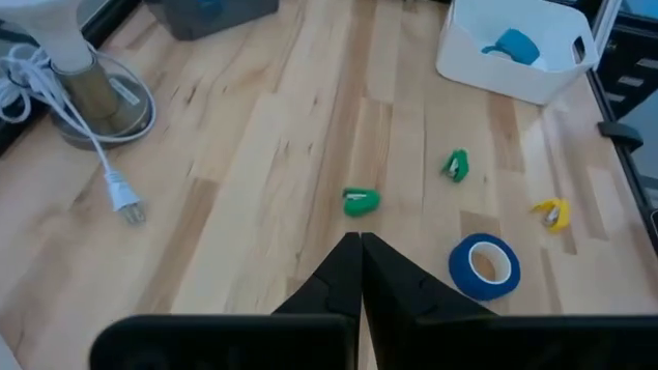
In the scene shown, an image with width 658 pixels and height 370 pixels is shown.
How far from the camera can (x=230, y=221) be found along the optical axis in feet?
1.110

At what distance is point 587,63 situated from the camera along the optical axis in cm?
42.8

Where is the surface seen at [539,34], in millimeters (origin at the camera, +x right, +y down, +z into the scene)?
(329, -235, 520)

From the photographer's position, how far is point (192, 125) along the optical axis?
0.397m

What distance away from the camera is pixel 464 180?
402 millimetres

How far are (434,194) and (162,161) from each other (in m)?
0.307

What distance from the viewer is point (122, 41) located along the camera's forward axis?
18.10 inches

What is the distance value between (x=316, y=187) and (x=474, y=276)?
0.182 meters

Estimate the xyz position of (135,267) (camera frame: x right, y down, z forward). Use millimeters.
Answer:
(-176, 75, 302)

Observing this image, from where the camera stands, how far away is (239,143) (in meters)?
0.391

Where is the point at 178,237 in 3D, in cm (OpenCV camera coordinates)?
(-14.5, 5.1, 32.2)

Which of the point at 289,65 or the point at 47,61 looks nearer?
the point at 47,61

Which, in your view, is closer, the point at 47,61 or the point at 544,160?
the point at 47,61

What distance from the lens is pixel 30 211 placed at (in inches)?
12.50

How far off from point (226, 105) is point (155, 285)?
0.747 feet

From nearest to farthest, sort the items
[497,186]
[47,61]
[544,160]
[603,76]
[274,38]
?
[47,61] → [497,186] → [544,160] → [274,38] → [603,76]

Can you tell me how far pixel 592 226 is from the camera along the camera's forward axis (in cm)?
38.9

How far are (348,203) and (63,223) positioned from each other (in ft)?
0.902

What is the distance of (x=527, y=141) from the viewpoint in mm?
451

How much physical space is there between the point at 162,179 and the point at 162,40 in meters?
0.237

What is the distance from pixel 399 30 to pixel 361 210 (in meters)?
0.356

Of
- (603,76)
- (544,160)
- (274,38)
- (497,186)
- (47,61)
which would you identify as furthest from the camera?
(603,76)

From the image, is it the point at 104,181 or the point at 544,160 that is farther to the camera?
the point at 544,160
